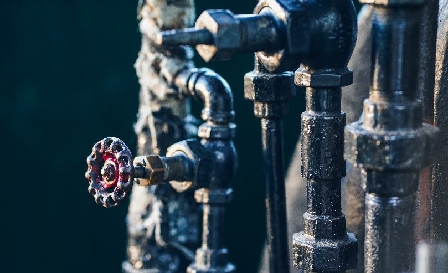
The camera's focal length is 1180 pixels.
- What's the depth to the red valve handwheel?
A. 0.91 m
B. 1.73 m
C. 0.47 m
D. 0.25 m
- A
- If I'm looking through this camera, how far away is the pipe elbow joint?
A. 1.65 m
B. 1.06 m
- B
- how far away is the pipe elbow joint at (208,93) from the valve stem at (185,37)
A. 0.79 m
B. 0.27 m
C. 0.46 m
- B
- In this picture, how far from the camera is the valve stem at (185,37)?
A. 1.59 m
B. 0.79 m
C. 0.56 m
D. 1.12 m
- B
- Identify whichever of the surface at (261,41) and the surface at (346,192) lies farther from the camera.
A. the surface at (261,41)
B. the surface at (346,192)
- B
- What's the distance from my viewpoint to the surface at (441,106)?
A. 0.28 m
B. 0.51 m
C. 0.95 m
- C
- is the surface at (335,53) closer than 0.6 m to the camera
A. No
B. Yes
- A
